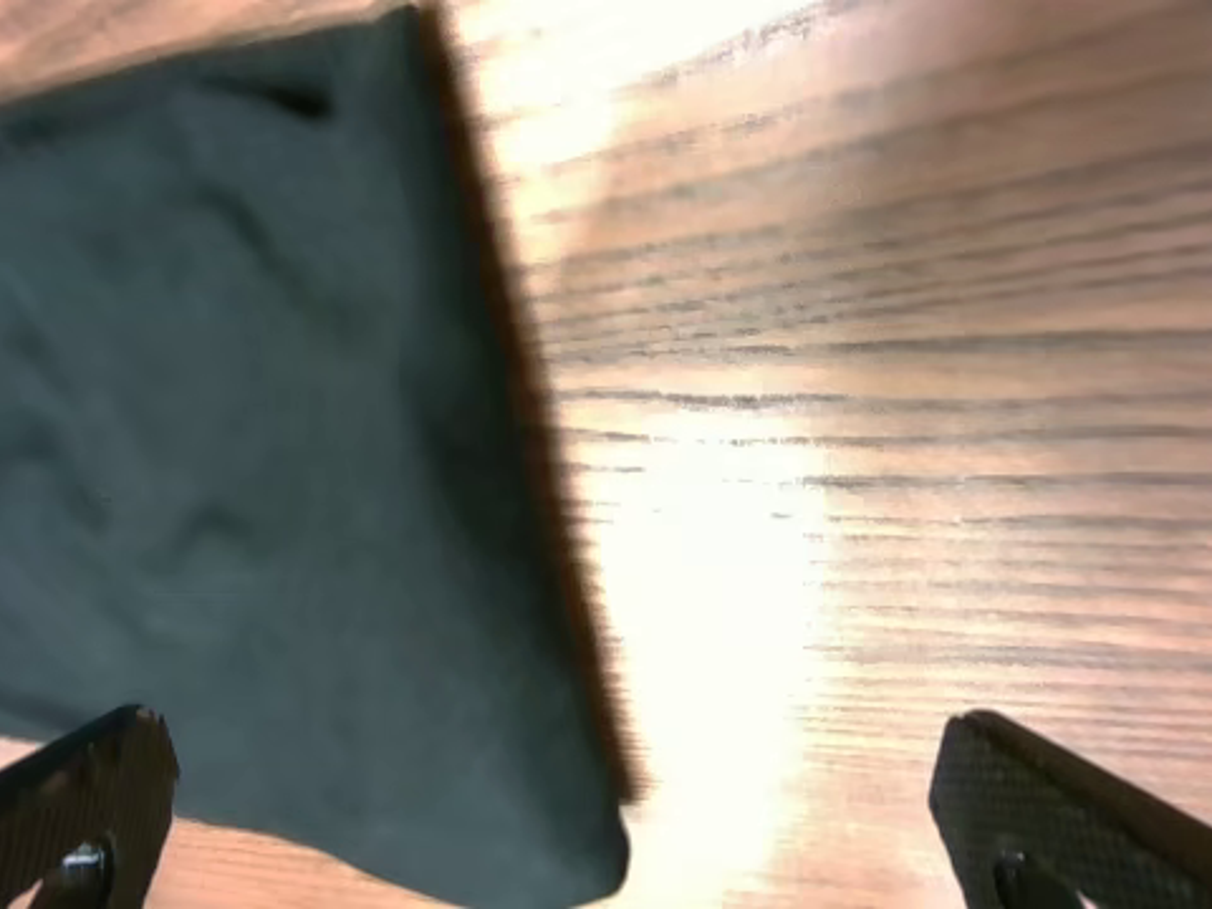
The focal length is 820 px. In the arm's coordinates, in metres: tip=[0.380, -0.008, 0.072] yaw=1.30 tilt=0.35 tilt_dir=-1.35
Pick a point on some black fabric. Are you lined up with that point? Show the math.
Black fabric: pixel (142, 475)
Going straight down, the gripper lands at: (686, 406)
Offset right in the picture ≈ -0.114 m
Offset up in the picture ≈ -0.024 m
Picture right, in the arm's axes = (cos(yaw), sin(yaw)) = (cos(1.30), sin(1.30)) = (0.267, 0.964)
Picture up, in the arm's axes = (-sin(yaw), cos(yaw)) = (-0.964, 0.267)
Move = offset right · picture right + offset up · picture up = -0.114 · (0.267, 0.964) + (-0.024) · (-0.964, 0.267) = (-0.007, -0.116) m
Target = tip + move = (0.380, -0.008) + (-0.007, -0.116) = (0.373, -0.124) m
Length of the move = √((-0.007)² + (-0.116)²) = 0.116 m
Lined up (within 0.02 m)? 0.116 ≥ 0.02, so no
